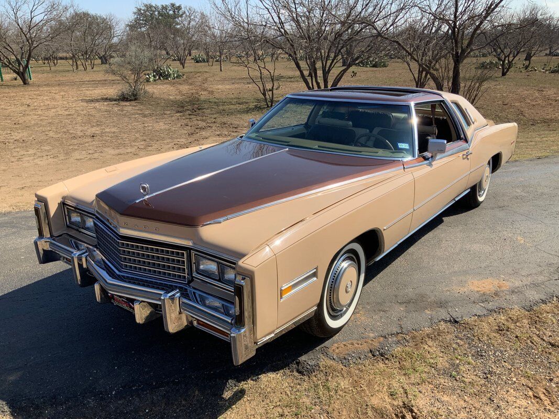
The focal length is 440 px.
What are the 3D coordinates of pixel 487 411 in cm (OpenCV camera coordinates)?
(122, 118, 257)

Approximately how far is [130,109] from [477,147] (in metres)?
15.0

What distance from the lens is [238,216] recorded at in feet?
9.00

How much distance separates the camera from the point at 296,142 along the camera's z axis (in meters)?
4.18

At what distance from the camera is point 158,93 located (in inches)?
873

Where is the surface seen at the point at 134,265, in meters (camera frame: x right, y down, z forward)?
(-0.93, 0.36, 2.83)

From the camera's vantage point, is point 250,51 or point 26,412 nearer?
point 26,412

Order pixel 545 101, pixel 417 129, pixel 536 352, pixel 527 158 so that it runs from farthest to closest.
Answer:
pixel 545 101 > pixel 527 158 > pixel 417 129 > pixel 536 352

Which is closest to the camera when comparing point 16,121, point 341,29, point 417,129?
point 417,129

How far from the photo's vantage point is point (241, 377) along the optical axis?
287cm

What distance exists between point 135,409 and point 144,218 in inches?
45.0

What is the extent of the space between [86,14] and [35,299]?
51.9 meters

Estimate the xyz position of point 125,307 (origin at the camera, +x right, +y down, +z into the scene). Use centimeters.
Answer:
(-101, 64, 288)

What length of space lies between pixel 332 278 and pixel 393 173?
1.15m

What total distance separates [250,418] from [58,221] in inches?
88.0

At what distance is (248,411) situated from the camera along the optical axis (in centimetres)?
259

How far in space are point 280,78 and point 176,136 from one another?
52.8 feet

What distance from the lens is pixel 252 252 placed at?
238 centimetres

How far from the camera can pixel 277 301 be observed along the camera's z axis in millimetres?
2428

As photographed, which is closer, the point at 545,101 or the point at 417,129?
the point at 417,129

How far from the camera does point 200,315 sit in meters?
2.49

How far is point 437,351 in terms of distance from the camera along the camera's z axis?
309 cm

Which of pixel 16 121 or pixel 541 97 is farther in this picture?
pixel 541 97
